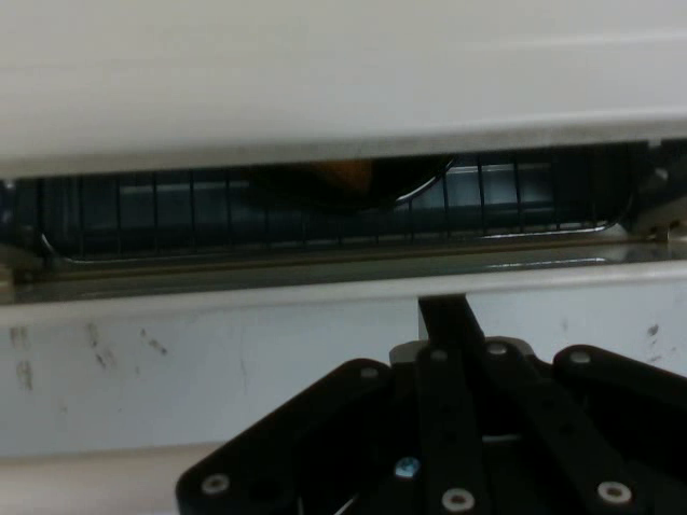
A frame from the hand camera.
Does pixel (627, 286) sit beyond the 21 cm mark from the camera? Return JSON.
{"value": true}
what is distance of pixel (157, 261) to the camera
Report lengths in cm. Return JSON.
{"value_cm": 46.0}
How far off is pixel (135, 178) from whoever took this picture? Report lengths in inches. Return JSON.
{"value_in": 18.6}
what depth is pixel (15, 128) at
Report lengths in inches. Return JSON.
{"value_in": 6.2}
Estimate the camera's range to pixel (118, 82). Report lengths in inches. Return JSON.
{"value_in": 6.2}
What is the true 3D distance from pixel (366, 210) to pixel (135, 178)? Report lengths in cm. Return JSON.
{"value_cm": 19.3}
